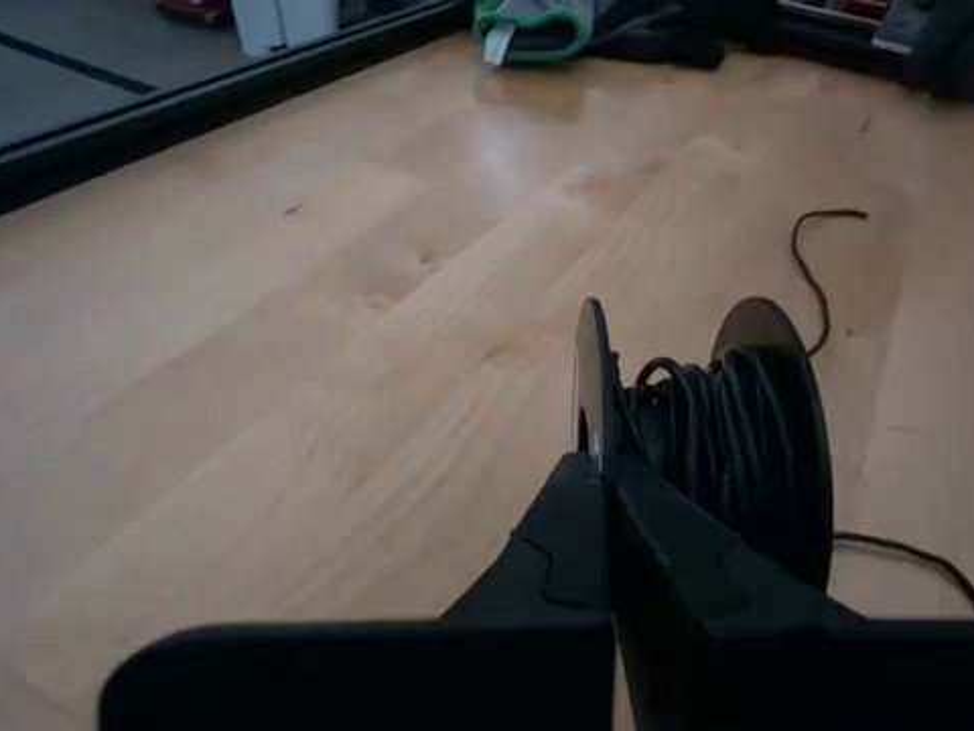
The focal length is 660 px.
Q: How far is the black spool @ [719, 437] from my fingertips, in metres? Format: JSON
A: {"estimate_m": 0.030}
